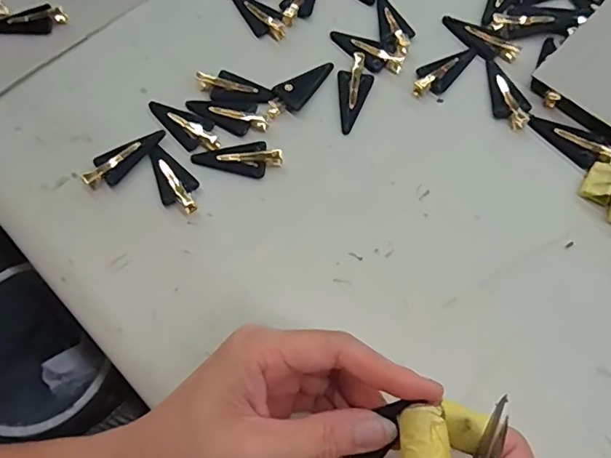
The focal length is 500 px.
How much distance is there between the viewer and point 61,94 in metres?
0.36

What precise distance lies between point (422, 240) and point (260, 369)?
5.68 inches

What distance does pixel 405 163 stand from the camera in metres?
0.34

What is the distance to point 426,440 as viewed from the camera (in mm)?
210

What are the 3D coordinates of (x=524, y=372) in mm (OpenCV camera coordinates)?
(122, 80, 278)

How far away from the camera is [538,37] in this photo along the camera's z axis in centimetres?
37.0

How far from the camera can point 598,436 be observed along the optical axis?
27.1 cm

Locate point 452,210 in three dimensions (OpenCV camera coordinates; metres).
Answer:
(0.096, -0.012, 0.325)

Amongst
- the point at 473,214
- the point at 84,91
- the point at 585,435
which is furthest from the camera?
the point at 84,91

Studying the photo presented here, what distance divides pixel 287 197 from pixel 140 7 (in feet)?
0.68

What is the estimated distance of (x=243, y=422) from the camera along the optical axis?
213 millimetres

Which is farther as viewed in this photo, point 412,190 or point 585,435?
point 412,190

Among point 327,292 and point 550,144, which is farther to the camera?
point 550,144

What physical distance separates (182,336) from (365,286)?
11.3 cm

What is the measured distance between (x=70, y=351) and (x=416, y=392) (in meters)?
0.90

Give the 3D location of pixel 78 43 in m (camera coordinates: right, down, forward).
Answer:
(-0.173, -0.141, 0.381)

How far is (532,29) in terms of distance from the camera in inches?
14.57

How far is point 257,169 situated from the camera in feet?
1.10

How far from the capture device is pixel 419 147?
34.2 cm

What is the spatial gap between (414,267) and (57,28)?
1.070 feet

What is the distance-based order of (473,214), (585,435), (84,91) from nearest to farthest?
(585,435)
(473,214)
(84,91)

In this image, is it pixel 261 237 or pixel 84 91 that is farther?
pixel 84 91

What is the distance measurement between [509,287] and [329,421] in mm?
146
